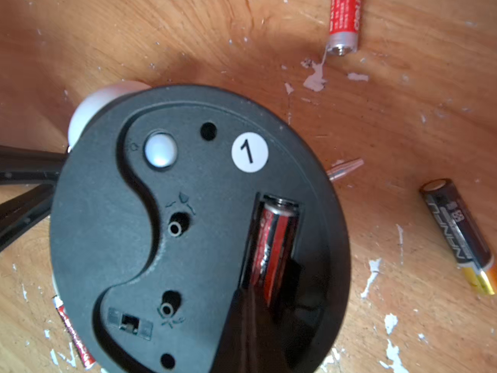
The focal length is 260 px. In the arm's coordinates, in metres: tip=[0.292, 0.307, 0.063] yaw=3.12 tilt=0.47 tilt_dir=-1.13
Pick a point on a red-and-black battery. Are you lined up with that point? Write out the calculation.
Red-and-black battery: at (273, 242)
Going straight down, the gripper lands at: (270, 248)
Gap right in the image ≈ 0.009 m
Gap up in the image ≈ 0.022 m
Image right, in the arm's axes = (cos(yaw), sin(yaw)) = (cos(3.12), sin(3.12)) = (-1.000, 0.022)
Image up, in the arm's axes = (-sin(yaw), cos(yaw)) = (-0.022, -1.000)
Move = gap right * image right + gap up * image up = 0.009 * (-1.000, 0.022) + 0.022 * (-0.022, -1.000) = (-0.009, -0.022) m
New position = tip + move = (0.292, 0.307) + (-0.009, -0.022) = (0.283, 0.285) m
Length of the move = sqrt((-0.009)^2 + (-0.022)^2) = 0.024 m
Lined up (within 0.02 m)? 0.024 >= 0.02, so no
